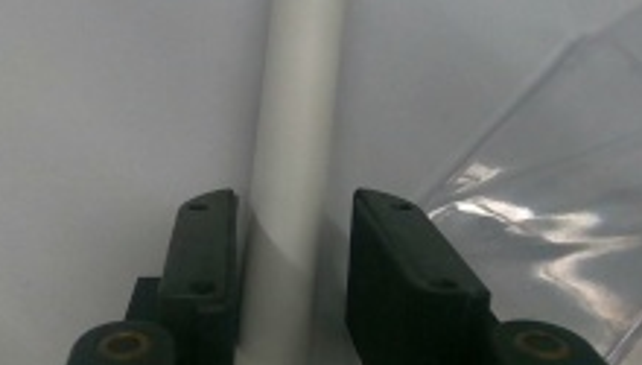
Prompt: I want to know how far the spot at pixel (459,24) is from the white marker at (293,129). Tell me briefly.
Response: Roughly 4.3cm.

Prompt: Give the 3D distance separating the spot at pixel (564,273) and the spot at pixel (138,42). Tell me briefly.
Response: Straight line: 9.0cm.

Prompt: From the spot at pixel (354,94), how far is the spot at pixel (304,191)? Tell me briefly.
Response: Close to 2.9cm.

Prompt: Now determine: the spot at pixel (302,132) or the spot at pixel (459,24), which is farther from the camera? Answer in a sentence.
Response: The spot at pixel (459,24) lies farther out.

Prompt: How far does the camera sit from the white marker at (293,129)? Tell me briefly.
Response: Depth: 10.9cm.

